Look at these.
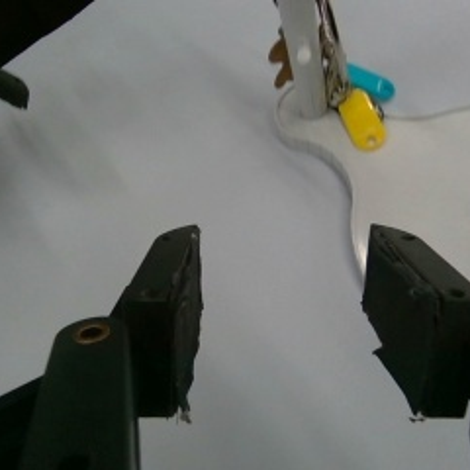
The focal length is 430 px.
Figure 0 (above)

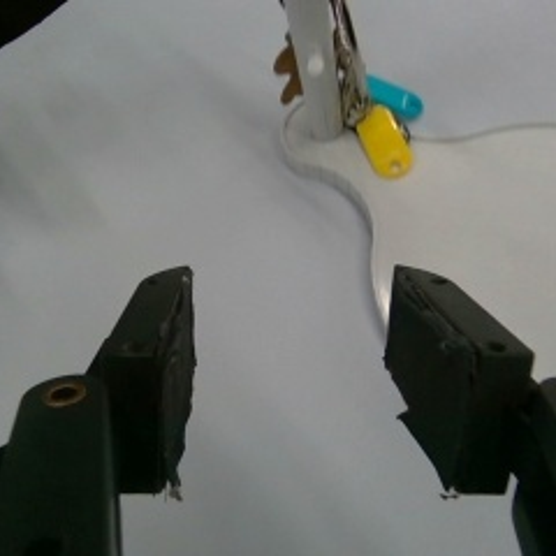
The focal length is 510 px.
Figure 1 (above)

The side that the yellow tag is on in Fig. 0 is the right.
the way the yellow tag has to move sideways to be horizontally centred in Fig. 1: left.
